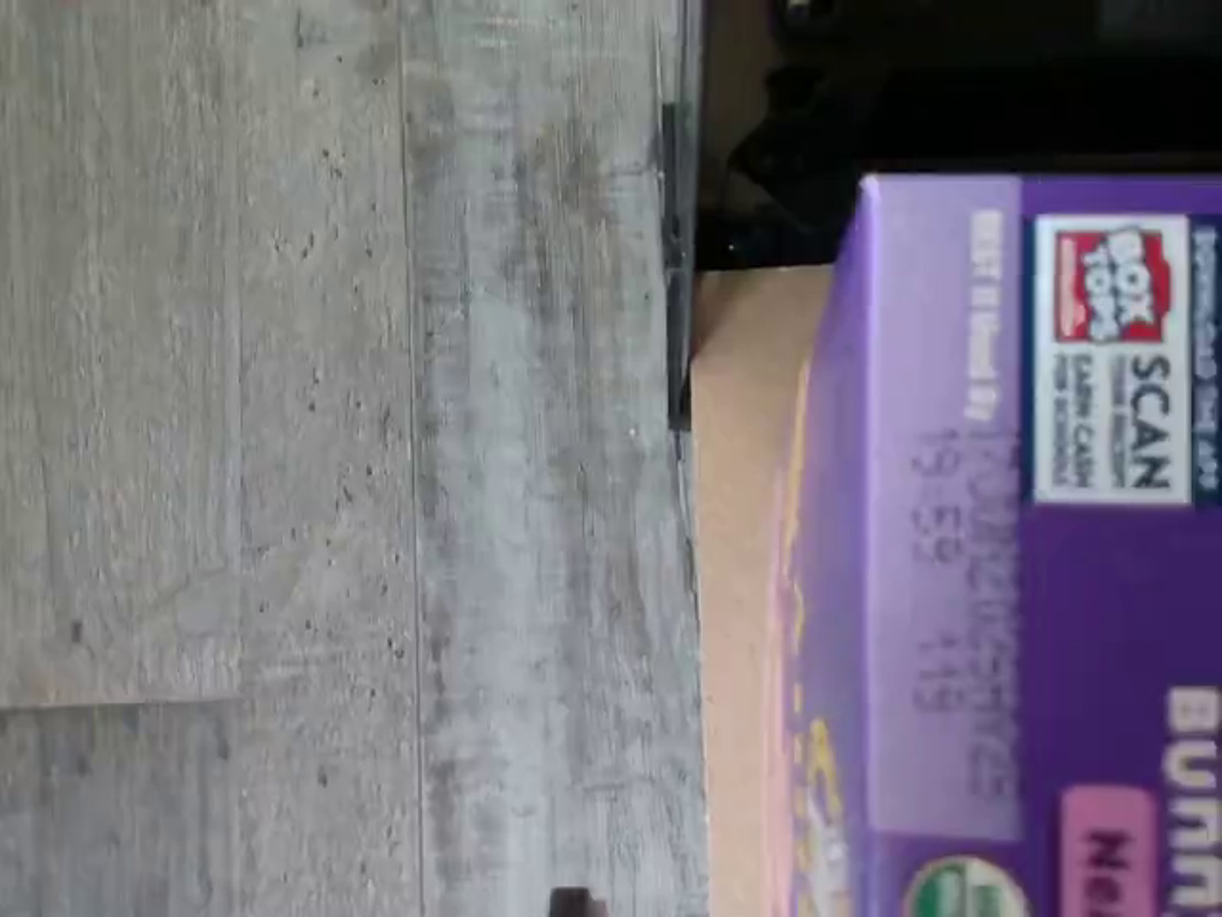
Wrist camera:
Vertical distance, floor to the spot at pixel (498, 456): 0 inches
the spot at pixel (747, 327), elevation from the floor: 3 inches
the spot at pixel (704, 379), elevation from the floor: 3 inches
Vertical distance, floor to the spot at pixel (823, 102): 6 inches
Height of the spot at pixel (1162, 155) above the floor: 5 inches
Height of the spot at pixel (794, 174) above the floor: 5 inches
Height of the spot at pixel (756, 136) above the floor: 6 inches
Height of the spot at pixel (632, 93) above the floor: 0 inches
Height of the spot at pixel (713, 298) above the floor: 3 inches
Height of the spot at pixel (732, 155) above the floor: 5 inches
